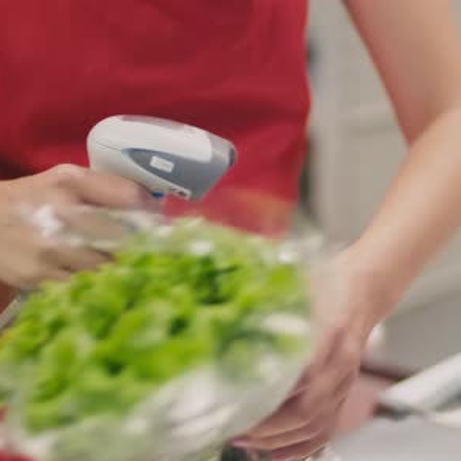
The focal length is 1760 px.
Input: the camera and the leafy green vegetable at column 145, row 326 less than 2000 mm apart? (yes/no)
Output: Yes.
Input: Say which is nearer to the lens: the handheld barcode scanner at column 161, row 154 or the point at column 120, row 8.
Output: handheld barcode scanner at column 161, row 154
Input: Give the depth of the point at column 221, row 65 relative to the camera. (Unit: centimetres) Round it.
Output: 147
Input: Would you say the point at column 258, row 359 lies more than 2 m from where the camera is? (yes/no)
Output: No.
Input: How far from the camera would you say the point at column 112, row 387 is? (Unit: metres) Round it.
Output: 0.99
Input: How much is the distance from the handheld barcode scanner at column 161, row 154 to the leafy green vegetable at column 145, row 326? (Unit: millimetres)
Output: 213
